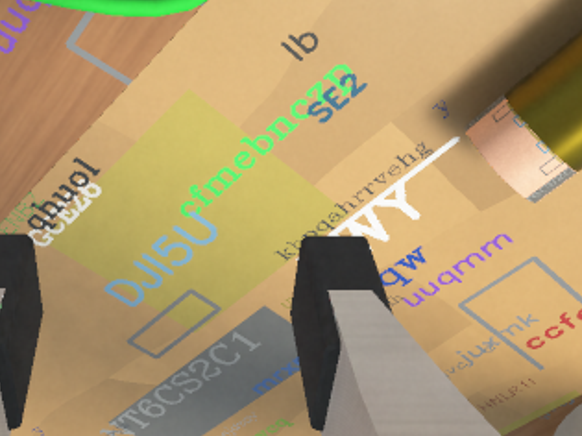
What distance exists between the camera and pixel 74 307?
292mm

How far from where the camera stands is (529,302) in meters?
0.320

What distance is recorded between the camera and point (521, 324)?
1.078 feet

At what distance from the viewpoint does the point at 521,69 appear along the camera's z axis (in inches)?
9.85

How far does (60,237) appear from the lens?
0.269 meters

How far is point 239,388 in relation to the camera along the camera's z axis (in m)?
0.336

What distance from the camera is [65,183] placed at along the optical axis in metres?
0.254

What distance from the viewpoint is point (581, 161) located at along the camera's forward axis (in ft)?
0.772

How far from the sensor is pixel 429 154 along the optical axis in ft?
0.875
